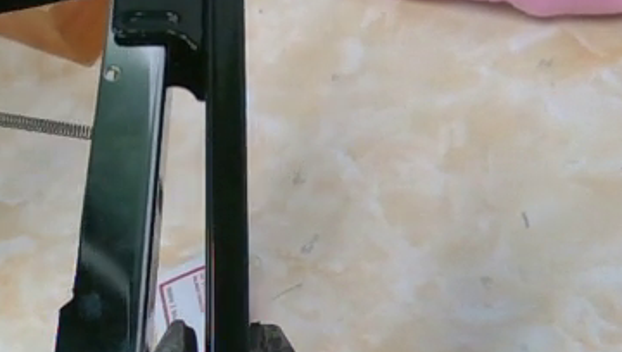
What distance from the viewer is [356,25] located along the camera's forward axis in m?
0.406

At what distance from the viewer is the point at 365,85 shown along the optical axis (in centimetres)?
37.9

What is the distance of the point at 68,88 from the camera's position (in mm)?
458

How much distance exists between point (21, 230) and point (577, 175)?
0.925 feet

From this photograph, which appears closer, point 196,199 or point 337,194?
point 337,194

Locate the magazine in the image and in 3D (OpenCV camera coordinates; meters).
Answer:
(118, 211), at (-0.038, 0.007, 0.144)

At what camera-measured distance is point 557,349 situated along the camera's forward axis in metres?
0.273

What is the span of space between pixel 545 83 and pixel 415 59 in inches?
2.55

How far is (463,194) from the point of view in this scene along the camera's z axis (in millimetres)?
324

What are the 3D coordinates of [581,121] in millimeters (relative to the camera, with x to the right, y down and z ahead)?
(113, -22, 327)

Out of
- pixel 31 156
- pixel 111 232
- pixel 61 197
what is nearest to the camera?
pixel 111 232

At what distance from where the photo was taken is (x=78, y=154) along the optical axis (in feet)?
1.378

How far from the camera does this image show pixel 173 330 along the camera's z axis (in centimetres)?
13.4

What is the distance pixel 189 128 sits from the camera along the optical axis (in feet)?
1.329

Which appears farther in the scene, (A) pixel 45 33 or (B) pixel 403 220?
(A) pixel 45 33

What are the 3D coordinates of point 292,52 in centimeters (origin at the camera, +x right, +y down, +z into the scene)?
(-1.1, -6.6, 40.9)

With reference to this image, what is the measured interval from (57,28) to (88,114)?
0.054m

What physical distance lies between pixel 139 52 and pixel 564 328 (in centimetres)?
19.2
